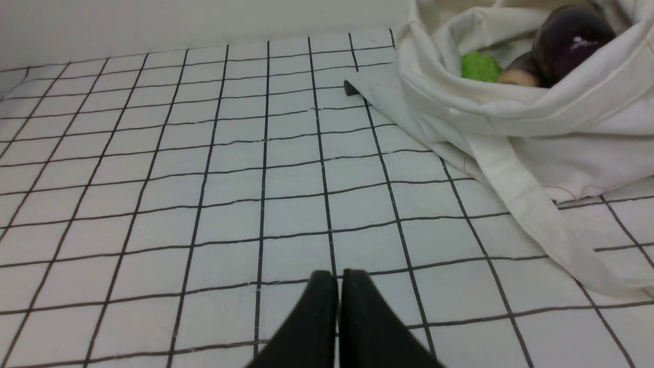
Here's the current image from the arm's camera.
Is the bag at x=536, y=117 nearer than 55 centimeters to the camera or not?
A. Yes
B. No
A

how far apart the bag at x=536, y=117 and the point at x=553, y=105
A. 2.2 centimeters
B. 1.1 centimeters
B

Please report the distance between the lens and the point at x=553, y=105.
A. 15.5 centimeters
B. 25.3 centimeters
B

